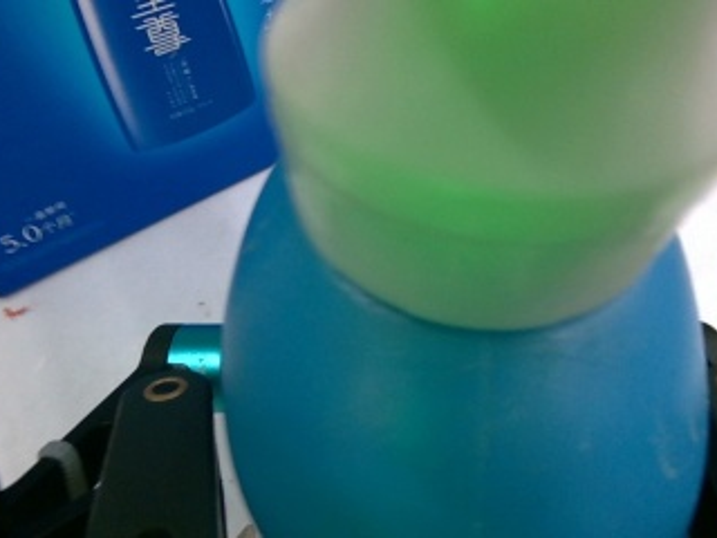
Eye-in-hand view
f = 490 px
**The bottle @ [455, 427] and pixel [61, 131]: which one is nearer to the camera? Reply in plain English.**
The bottle @ [455, 427] is closest.

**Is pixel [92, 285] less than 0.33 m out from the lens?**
Yes.

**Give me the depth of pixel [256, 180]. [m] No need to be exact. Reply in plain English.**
Close to 0.29 m.

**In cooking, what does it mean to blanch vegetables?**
It means to boil them briefly and then cool them quickly in cold water.

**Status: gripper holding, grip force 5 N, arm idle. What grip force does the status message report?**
The reported grip force is 5 N.

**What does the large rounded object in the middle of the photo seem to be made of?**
It seems to be made of plastic.

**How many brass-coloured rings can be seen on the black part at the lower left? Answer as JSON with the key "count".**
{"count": 1}

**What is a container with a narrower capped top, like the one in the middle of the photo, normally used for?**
It is normally used for holding and storing a liquid.

